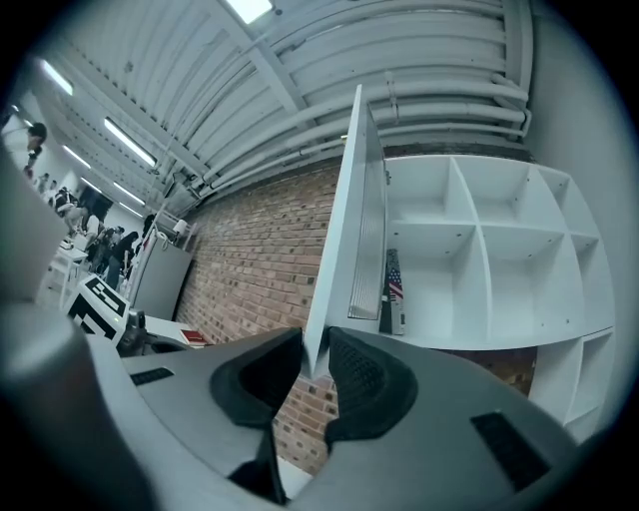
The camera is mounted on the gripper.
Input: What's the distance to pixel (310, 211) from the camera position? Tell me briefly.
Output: The camera is separated from pixel (310, 211) by 1.042 meters.
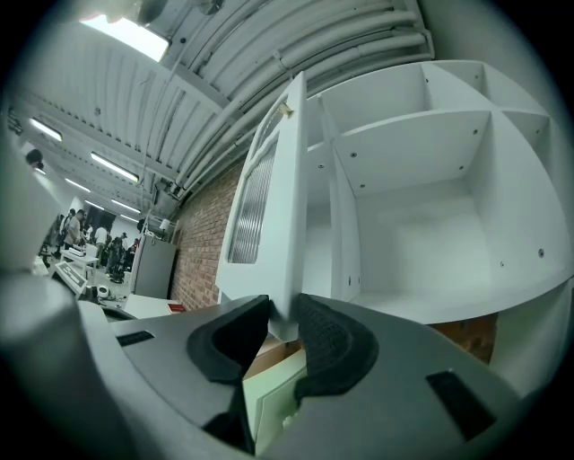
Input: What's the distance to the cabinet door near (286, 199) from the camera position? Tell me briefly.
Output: The camera is separated from the cabinet door near (286, 199) by 0.129 meters.
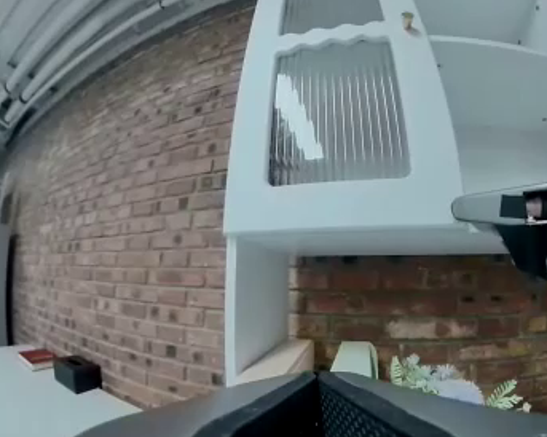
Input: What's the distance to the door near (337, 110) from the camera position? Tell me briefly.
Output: The camera is separated from the door near (337, 110) by 0.310 meters.
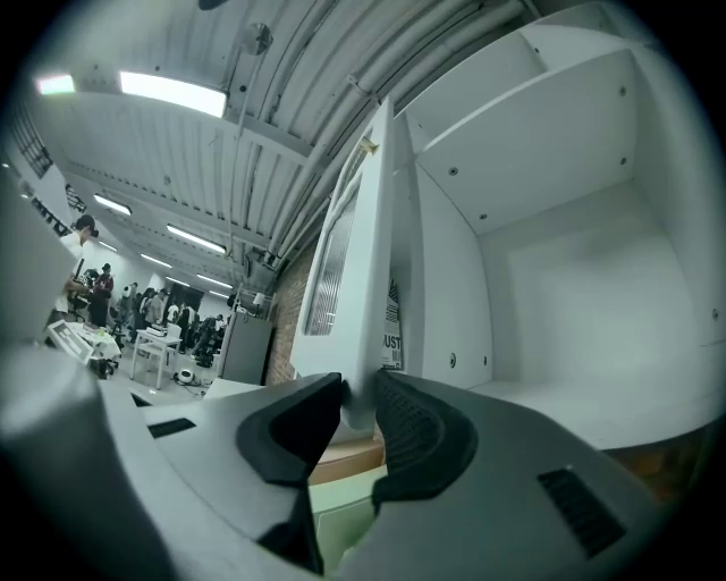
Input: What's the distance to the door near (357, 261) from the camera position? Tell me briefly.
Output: The camera is separated from the door near (357, 261) by 0.131 meters.
